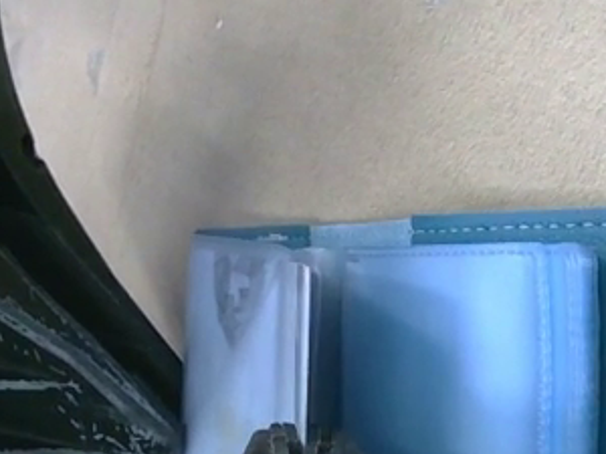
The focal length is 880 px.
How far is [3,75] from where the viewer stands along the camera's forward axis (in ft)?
0.697

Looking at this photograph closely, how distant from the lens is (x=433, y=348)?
16.1 cm

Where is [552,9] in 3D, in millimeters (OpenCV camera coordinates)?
(42, -36, 147)

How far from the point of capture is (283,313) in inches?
7.30

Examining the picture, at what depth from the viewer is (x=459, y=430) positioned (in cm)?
15.4

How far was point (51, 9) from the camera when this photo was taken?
38.2cm

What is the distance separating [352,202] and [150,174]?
0.361 feet

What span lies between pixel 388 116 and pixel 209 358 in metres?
0.074

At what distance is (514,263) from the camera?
14.5 centimetres

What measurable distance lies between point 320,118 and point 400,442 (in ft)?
0.254

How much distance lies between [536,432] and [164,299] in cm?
15.2

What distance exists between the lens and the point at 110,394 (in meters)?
0.210

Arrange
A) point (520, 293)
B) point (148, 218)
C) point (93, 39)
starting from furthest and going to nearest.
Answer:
point (93, 39) > point (148, 218) > point (520, 293)

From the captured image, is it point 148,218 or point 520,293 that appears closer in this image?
point 520,293

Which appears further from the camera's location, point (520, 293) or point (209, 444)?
point (209, 444)

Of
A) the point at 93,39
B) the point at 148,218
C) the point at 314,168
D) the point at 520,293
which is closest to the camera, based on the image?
the point at 520,293

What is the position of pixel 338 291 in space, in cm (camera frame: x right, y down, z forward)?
(0.8, 1.4, 18.5)

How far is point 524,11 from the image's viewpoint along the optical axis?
15.3 centimetres

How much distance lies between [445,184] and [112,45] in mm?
187

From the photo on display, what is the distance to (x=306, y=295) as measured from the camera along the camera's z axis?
0.592 feet

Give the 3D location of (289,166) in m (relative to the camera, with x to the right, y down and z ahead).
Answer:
(-0.003, -0.014, 0.213)

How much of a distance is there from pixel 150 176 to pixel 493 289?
159mm
